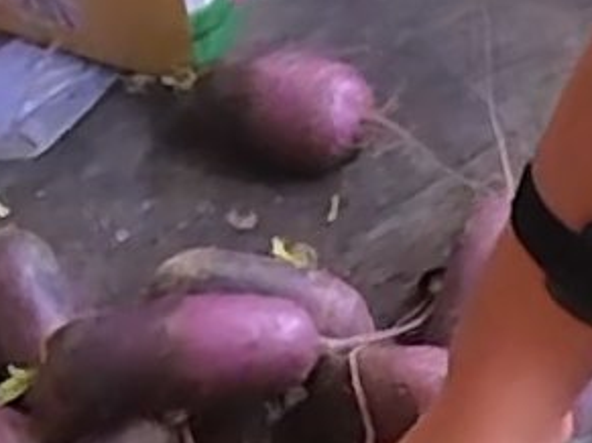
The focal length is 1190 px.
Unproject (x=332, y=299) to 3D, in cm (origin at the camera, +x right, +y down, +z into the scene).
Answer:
(2.3, 4.8, 73.8)

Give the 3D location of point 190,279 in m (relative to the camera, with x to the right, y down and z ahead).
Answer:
(-0.062, 0.035, 0.748)

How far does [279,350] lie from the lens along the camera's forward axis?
0.69 meters

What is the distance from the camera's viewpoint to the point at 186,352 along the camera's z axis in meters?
0.68

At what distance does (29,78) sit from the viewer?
89.4 centimetres

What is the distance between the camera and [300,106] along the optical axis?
2.674 ft

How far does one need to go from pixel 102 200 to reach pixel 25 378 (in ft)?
0.58

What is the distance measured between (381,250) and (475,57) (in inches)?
7.35

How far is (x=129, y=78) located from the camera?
2.994 ft

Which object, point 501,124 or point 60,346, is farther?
point 501,124

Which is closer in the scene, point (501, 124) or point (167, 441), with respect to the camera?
point (167, 441)

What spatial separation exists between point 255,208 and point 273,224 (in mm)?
17

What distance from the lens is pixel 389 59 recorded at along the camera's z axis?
0.92 meters

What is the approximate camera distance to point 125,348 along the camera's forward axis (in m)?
0.69

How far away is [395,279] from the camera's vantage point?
31.69 inches

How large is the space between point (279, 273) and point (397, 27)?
267 mm

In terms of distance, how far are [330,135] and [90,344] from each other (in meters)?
0.22

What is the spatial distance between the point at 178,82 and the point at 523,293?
492mm

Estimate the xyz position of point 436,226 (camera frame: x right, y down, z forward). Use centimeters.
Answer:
(9.7, 0.4, 82.2)

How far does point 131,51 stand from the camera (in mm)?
901
